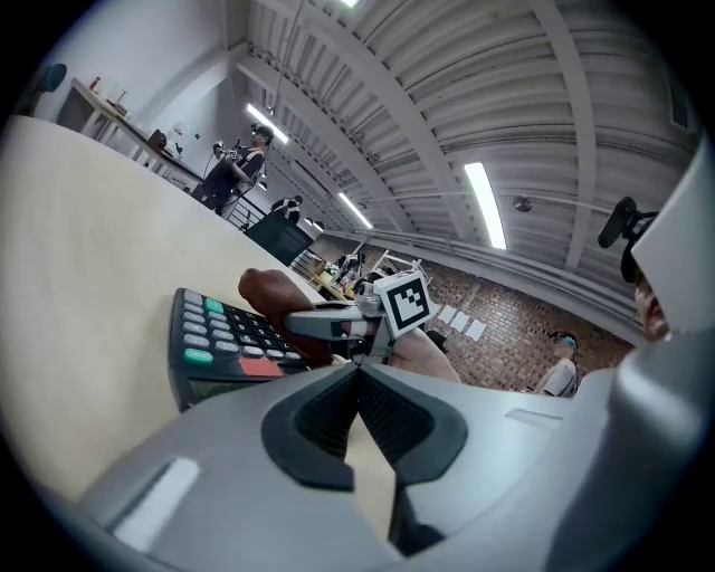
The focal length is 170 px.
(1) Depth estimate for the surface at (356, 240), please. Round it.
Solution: 497 centimeters.
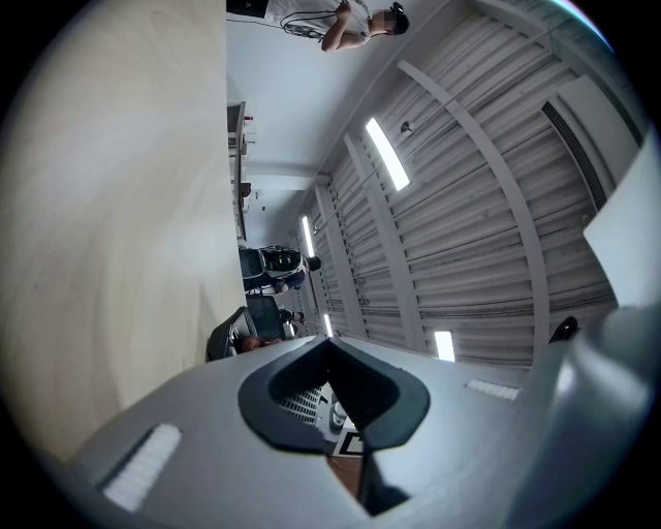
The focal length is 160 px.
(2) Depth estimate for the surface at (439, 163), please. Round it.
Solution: 166 centimeters.
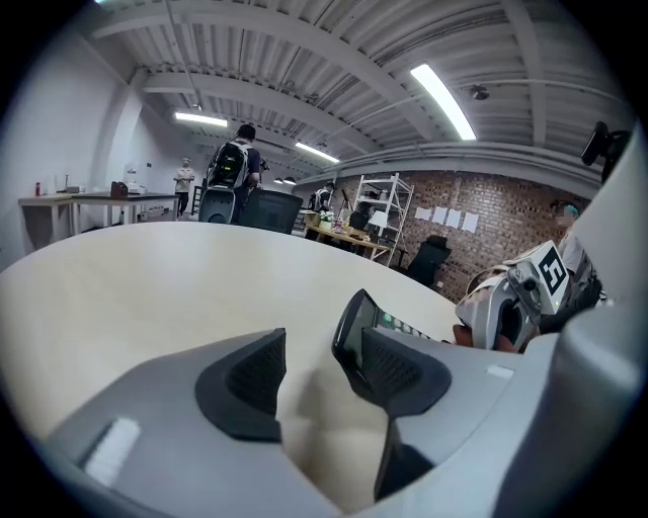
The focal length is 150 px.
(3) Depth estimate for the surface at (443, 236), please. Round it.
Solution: 223 centimeters.
